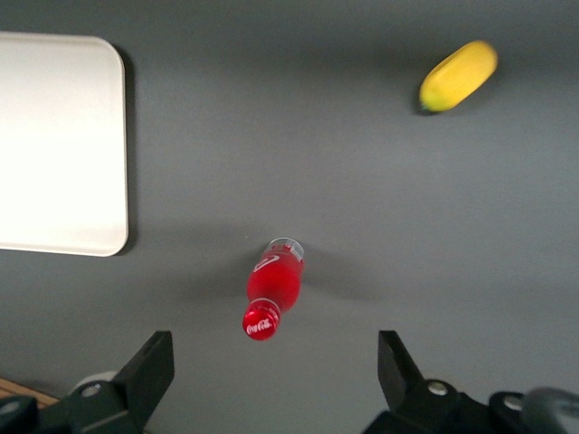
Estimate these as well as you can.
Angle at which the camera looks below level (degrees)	80
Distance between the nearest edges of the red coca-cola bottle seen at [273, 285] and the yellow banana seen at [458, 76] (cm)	21
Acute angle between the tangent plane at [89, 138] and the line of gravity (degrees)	89
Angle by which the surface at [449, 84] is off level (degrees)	25
